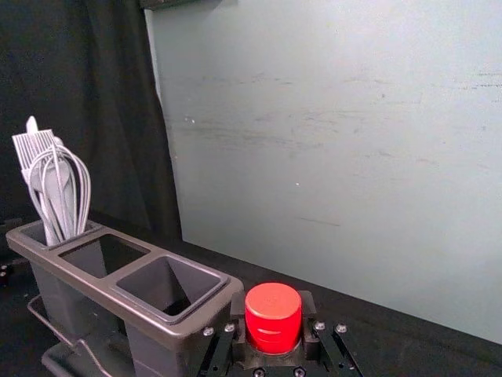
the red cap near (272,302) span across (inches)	0.9
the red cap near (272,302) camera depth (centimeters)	13.1
